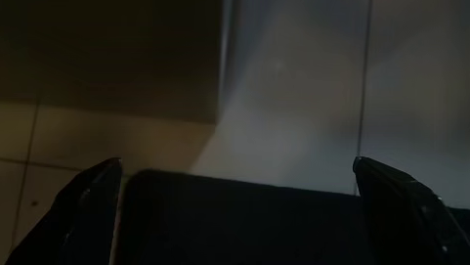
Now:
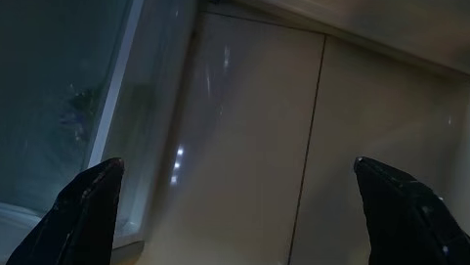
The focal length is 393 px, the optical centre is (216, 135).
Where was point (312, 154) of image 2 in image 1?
[373, 24]
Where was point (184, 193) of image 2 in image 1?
[252, 67]
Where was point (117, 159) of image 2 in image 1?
on the gripper
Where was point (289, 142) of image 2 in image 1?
[350, 12]
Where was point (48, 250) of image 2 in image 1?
on the gripper
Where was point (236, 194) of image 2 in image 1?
[304, 65]
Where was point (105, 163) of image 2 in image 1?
on the gripper
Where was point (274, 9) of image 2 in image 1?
out of view
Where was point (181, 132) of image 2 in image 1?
[243, 9]
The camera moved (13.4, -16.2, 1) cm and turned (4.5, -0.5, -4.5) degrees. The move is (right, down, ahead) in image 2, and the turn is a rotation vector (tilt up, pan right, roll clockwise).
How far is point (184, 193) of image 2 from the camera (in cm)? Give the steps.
Match in image 1: (252, 67)
Lens distortion: small
Without the rotation = (252, 67) rotated by (-4.5, 0.5, 4.5) degrees = (259, 101)
Disparity in y = 101 - 193 = -92 px
Pixels from centre = 101 - 135 = -34 px
Depth = (focal length * move down - pixels from centre * move ahead) / disparity = (393 * (-16.2) - (-34) * 1) / (-92) = (-6366.6 - (-34)) / (-92) = -6332.6 / (-92) = 68.8 cm
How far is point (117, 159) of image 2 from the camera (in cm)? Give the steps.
Match in image 1: it moves with the camera, so can't triangulate
Depth by eye ≈ 10.7 cm
